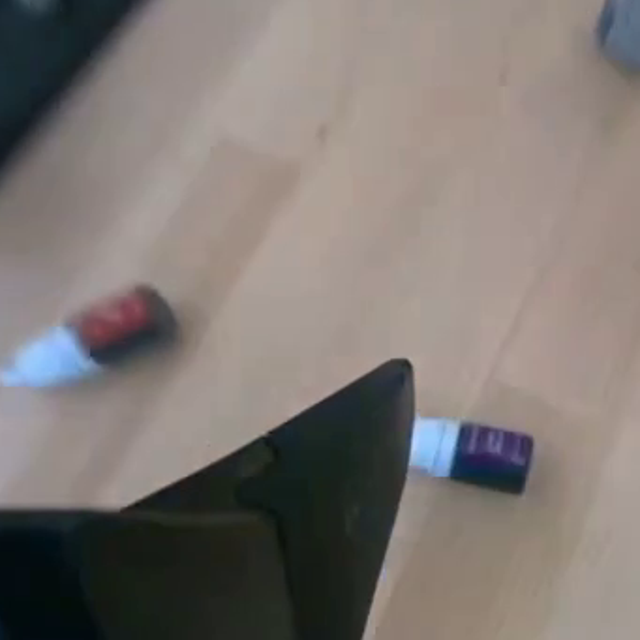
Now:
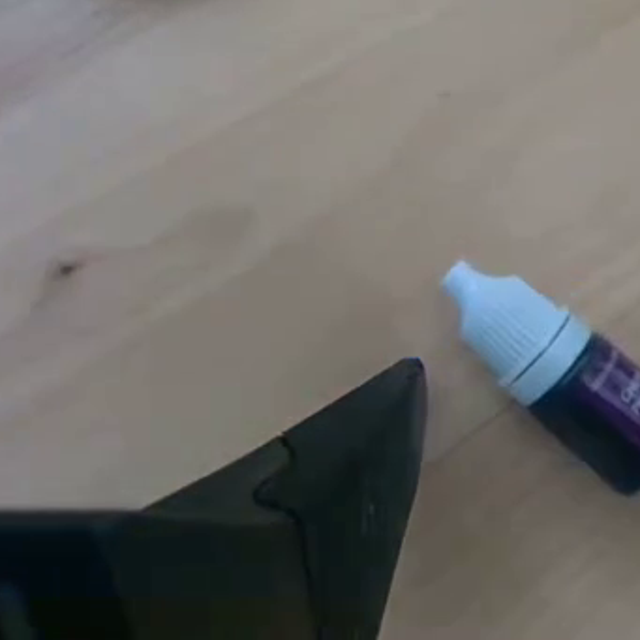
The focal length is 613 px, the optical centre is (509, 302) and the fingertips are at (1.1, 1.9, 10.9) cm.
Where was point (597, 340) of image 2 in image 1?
[465, 425]
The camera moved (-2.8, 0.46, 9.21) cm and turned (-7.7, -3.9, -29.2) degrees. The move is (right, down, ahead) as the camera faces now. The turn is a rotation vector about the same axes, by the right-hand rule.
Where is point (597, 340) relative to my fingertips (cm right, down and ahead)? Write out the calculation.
In image 1: (465, 425)
Lens distortion: small
Corrected for the turn = (465, 425) rotated by (7.7, 3.9, 29.2) degrees = (472, 318)
Disparity in x = 472 - 597 = -125 px
Pixels from centre = 472 - 509 = -37 px
Depth = (focal length * move right - pixels from centre * move ahead) / disparity = (613 * (-2.8) - (-37) * 9.21) / (-125) = (-1716.4 - (-340.77)) / (-125) = -1375.63 / (-125) = 11.0 cm
Right of the camera = (x - centre x) * depth / focal length = (597 - 509) * 11.0 / 613 = 1.6 cm
Down from the camera = (y - centre y) * depth / focal length = (340 - 302) * 11.0 / 613 = 0.7 cm
From the fingertips = (right, down, depth) - fingertips = (1.6, 0.7, 11.0) - (1.1, 1.9, 10.9) = (0.5, -1.2, 0.1) cm
If I closed now, would that point be between the fingertips? maybe
